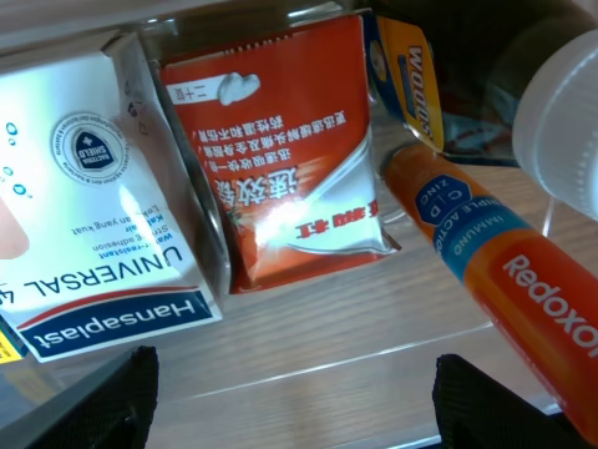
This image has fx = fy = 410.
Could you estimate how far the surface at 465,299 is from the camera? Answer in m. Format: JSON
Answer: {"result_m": 0.235}
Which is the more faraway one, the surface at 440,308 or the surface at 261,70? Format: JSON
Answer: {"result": "surface at 440,308"}
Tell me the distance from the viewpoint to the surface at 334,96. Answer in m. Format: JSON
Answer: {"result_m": 0.117}
